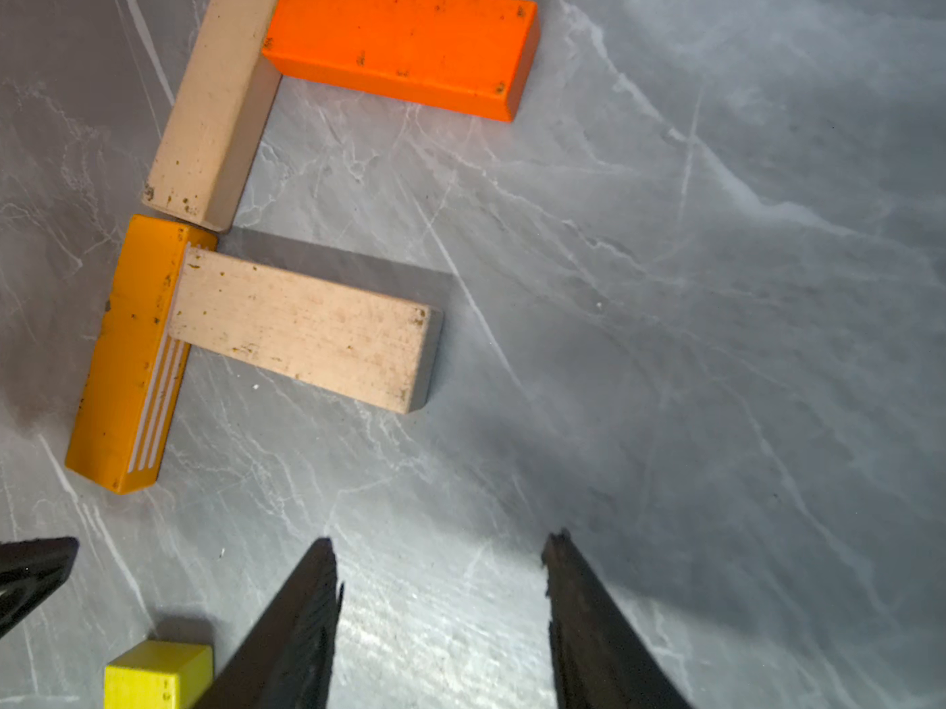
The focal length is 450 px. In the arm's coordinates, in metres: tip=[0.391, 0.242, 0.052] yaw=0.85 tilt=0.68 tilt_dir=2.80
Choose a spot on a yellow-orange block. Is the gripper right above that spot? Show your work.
Yellow-orange block: pixel (135, 371)
Where the gripper would land: (483, 515)
Offset right in the image ~ -0.116 m
Offset up in the image ~ 0.038 m
Image right, in the arm's axes = (cos(yaw), sin(yaw)) = (cos(0.85), sin(0.85)) = (0.660, 0.751)
Image up, in the arm's axes = (-sin(yaw), cos(yaw)) = (-0.751, 0.660)
Move = offset right * image right + offset up * image up = -0.116 * (0.660, 0.751) + 0.038 * (-0.751, 0.660) = (-0.105, -0.062) m
Goal = tip + move = (0.391, 0.242) + (-0.105, -0.062) = (0.286, 0.180) m
Length of the move = sqrt((-0.105)**2 + (-0.062)**2) = 0.122 m
Lined up (within 0.02 m)? 0.122 >= 0.02, so no
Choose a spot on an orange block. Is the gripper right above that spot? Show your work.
Orange block: pixel (405, 42)
Where the gripper would land: (483, 515)
Offset right in the image ~ -0.019 m
Offset up in the image ~ 0.131 m
Image right, in the arm's axes = (cos(yaw), sin(yaw)) = (cos(0.85), sin(0.85)) = (0.660, 0.751)
Image up, in the arm's axes = (-sin(yaw), cos(yaw)) = (-0.751, 0.660)
Move = offset right * image right + offset up * image up = -0.019 * (0.660, 0.751) + 0.131 * (-0.751, 0.660) = (-0.111, 0.072) m
Goal = tip + move = (0.391, 0.242) + (-0.111, 0.072) = (0.280, 0.314) m
Length of the move = sqrt((-0.111)**2 + 0.072**2) = 0.132 m
Lined up (within 0.02 m)? 0.132 >= 0.02, so no
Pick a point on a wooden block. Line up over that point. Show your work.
Wooden block: pixel (351, 340)
Where the gripper would land: (483, 515)
Offset right in the image ~ -0.035 m
Offset up in the image ~ 0.046 m
Image right, in the arm's axes = (cos(yaw), sin(yaw)) = (cos(0.85), sin(0.85)) = (0.660, 0.751)
Image up, in the arm's axes = (-sin(yaw), cos(yaw)) = (-0.751, 0.660)
Move = offset right * image right + offset up * image up = -0.035 * (0.660, 0.751) + 0.046 * (-0.751, 0.660) = (-0.058, 0.004) m
Goal = tip + move = (0.391, 0.242) + (-0.058, 0.004) = (0.333, 0.246) m
Length of the move = sqrt((-0.058)**2 + 0.004**2) = 0.058 m
Already lined up (within 0.02 m)? 0.058 >= 0.02, so no
